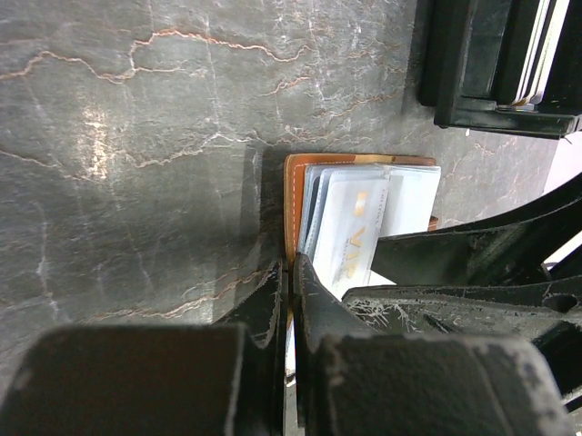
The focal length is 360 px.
est. distance the surface at (x=507, y=30) to the surface at (x=84, y=248) ... 20.8 cm
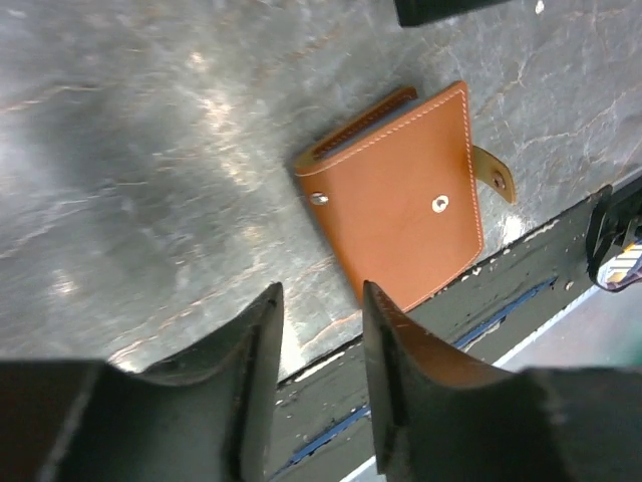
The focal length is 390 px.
est. distance the surface at (x=330, y=154) to the surface at (x=448, y=105) ... 5.9 cm
